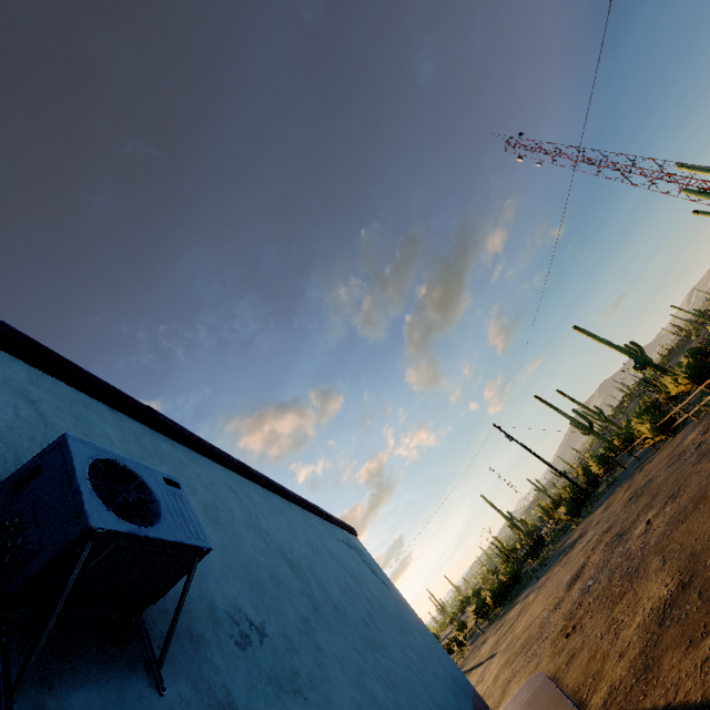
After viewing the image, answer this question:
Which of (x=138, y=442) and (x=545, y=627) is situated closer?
(x=138, y=442)

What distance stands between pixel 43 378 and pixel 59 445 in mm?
1535

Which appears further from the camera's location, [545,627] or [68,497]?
[545,627]

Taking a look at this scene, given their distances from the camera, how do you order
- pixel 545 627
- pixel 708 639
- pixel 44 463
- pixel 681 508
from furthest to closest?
pixel 545 627
pixel 681 508
pixel 708 639
pixel 44 463

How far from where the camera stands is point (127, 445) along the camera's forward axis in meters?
2.97

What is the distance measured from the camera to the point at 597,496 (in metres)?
23.7

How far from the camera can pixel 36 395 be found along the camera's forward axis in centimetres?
244

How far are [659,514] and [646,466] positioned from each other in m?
12.7

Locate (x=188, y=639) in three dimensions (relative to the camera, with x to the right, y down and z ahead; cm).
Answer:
(-90, 154, 192)

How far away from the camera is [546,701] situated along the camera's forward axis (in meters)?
6.31

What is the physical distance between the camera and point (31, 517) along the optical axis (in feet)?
4.54

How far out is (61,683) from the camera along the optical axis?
1270 millimetres

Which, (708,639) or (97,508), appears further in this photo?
(708,639)

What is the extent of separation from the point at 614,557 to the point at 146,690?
11.8m

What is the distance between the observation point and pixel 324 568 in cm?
507

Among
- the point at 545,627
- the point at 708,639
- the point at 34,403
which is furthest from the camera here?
the point at 545,627

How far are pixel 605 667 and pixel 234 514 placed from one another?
20.3 ft

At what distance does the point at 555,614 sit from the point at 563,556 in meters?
10.6

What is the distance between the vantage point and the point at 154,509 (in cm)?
179

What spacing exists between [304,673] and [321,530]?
4272 mm

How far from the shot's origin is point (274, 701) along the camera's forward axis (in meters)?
2.12

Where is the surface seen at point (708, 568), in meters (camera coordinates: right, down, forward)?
(4.79, 2.89, 4.81)

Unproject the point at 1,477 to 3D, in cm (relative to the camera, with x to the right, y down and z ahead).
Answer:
(-170, 59, 171)
